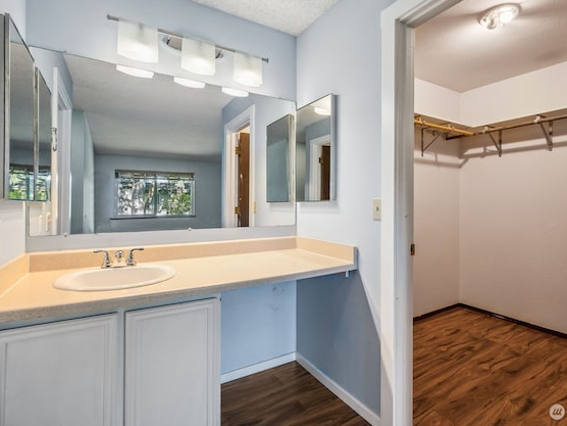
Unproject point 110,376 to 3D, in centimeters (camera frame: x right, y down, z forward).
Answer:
(-64, 60, 120)

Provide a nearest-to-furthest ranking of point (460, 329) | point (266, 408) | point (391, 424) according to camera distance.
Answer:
1. point (391, 424)
2. point (266, 408)
3. point (460, 329)

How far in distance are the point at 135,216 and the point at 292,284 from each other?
1.14 m

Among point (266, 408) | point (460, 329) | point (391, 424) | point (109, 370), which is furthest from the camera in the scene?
point (460, 329)

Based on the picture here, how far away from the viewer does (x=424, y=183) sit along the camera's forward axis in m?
3.07

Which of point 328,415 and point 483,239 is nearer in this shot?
point 328,415

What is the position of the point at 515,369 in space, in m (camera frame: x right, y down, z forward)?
(1.62, 1.09, 2.12)

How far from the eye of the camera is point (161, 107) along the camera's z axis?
187 centimetres

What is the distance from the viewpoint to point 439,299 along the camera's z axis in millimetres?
3193

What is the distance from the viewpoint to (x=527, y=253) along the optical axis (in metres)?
2.80

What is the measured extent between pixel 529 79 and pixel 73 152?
352cm

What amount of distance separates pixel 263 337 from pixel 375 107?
163cm

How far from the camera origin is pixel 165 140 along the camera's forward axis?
1.88m

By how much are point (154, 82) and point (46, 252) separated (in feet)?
3.43

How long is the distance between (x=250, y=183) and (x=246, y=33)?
3.15 ft

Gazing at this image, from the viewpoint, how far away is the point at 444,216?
3216 mm

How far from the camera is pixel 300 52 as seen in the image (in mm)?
2171

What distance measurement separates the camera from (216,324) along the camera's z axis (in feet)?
4.52

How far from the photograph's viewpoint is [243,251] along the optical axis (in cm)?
205

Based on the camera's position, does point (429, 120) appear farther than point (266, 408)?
Yes

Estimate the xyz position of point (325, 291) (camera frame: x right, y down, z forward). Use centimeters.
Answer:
(27, 50, 199)

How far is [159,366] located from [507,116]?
338 cm

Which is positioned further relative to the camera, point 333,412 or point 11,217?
point 333,412
